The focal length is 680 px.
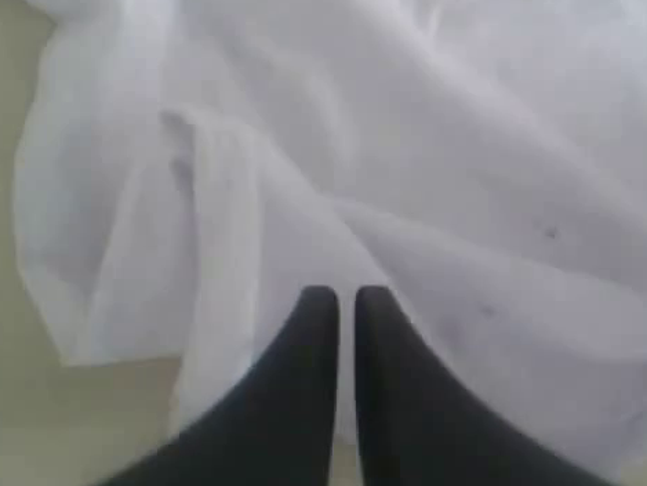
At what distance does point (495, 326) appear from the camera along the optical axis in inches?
11.33

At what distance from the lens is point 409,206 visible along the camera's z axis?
258mm

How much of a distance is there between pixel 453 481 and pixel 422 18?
19.5 centimetres

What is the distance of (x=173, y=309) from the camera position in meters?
0.222

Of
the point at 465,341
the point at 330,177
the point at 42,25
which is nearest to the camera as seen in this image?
the point at 42,25

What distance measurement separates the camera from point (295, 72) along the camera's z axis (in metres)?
0.222

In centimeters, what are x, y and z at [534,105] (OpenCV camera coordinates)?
(8.5, -5.6, 27.0)

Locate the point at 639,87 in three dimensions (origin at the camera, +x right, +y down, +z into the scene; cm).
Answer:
(14.0, -6.9, 29.5)

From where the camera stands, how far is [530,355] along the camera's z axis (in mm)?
299

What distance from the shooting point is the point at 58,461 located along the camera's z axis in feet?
0.714

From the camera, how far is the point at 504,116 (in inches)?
10.25

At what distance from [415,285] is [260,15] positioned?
118mm

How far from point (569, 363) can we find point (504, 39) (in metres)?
0.149

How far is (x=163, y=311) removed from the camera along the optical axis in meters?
0.221

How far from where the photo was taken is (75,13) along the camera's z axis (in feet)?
0.637

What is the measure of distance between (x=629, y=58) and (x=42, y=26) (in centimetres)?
23.4

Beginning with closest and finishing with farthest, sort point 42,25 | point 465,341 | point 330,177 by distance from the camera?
point 42,25 < point 330,177 < point 465,341

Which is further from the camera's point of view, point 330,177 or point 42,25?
point 330,177

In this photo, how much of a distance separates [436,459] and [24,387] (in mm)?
169

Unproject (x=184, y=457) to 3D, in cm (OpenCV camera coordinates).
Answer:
(-1.5, 2.3, 7.6)

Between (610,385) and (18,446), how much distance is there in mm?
252

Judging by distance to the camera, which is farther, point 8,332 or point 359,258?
point 359,258

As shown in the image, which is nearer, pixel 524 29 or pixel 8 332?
pixel 8 332
